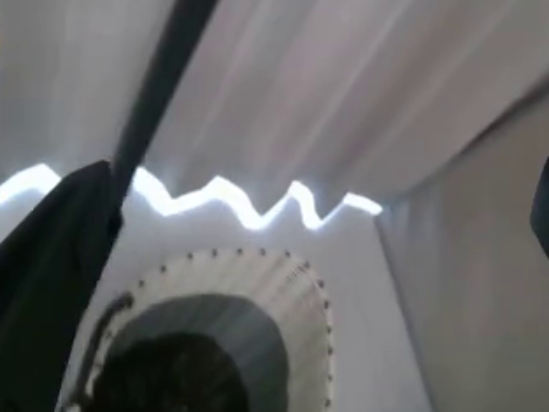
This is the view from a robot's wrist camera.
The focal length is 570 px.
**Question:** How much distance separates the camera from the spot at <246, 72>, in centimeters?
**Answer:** About 108.3 centimeters.

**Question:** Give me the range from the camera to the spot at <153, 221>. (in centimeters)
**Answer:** The camera is 129.9 centimeters from the spot at <153, 221>.

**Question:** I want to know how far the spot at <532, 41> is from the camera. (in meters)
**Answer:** 1.036 meters or so.

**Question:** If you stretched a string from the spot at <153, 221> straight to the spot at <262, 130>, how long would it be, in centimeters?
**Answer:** My estimate is 32.4 centimeters.

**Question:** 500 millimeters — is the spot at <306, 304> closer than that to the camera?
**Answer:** nope

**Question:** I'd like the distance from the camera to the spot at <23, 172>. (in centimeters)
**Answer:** The spot at <23, 172> sits about 121.4 centimeters away.

